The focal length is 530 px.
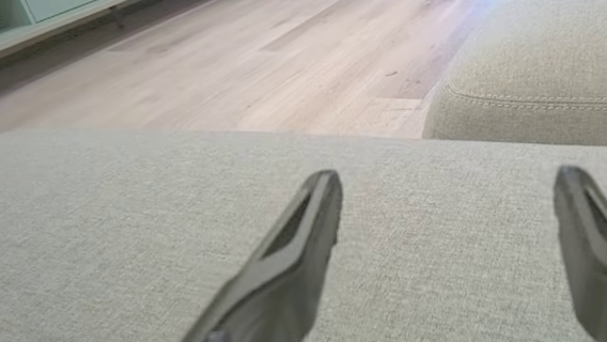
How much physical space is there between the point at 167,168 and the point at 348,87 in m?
1.028

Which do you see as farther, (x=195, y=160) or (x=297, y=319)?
(x=195, y=160)

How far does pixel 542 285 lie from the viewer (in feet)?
0.629

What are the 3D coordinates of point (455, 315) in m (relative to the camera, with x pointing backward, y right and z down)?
(-0.192, 0.056, 0.055)

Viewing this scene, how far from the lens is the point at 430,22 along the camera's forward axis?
5.488 ft

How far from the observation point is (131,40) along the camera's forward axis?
230.6cm

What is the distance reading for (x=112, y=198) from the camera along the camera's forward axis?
363 mm

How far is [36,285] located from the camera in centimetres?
29.3

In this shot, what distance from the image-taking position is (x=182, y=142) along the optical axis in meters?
0.438

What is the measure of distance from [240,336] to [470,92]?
0.430 meters

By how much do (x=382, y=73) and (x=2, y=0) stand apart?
138.9 centimetres

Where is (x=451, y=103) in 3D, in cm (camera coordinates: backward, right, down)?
(-47.7, 13.7, -6.4)

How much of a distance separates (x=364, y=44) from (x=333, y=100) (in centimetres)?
41.1

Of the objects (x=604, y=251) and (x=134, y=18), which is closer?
(x=604, y=251)

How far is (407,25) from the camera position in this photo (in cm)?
170.4

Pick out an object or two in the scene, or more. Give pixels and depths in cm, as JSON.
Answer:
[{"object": "wooden floor", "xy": [291, 35], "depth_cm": 187.7}]

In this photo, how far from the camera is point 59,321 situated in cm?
26.3

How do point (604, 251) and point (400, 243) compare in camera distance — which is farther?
point (400, 243)
